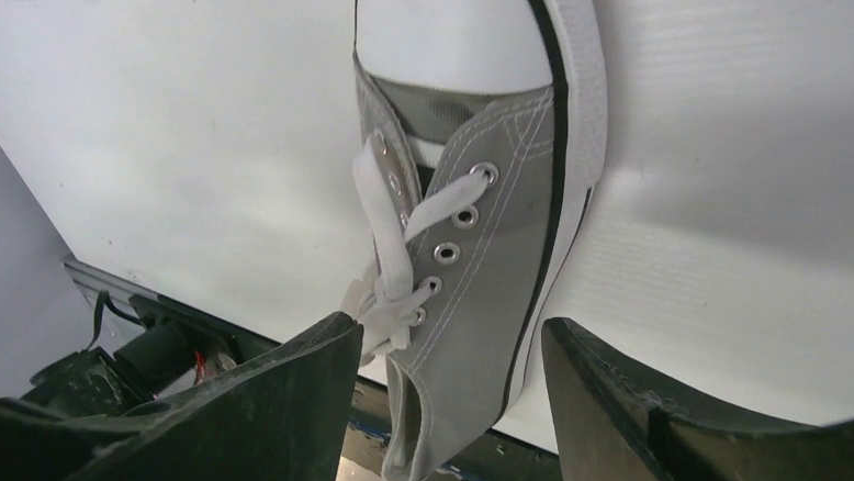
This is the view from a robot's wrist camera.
How far would my fingertips travel in a straight line to get to the shoe at column 479, row 161? [mm] Tell me briefly.
Answer:
My estimate: 50 mm.
